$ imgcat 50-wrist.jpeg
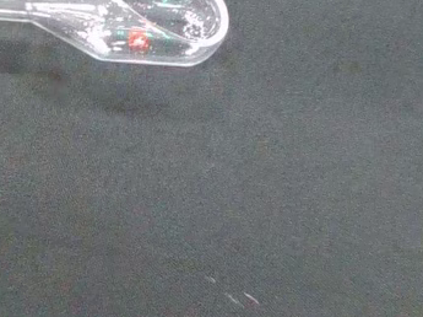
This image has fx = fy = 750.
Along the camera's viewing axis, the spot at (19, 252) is 246mm out.
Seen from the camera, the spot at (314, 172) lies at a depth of 275mm.
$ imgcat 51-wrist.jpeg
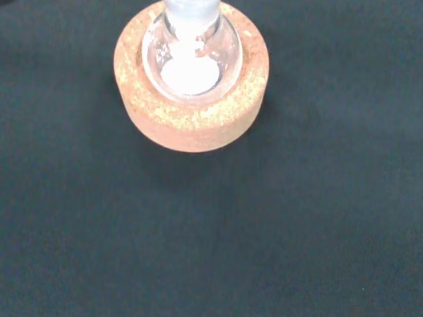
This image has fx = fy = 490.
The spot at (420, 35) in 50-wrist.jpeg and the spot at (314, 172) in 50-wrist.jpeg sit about 82mm from each other.
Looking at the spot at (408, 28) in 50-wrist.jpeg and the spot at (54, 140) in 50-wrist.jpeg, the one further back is the spot at (408, 28) in 50-wrist.jpeg.
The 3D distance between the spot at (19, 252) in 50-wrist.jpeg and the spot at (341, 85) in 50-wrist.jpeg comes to 137mm.
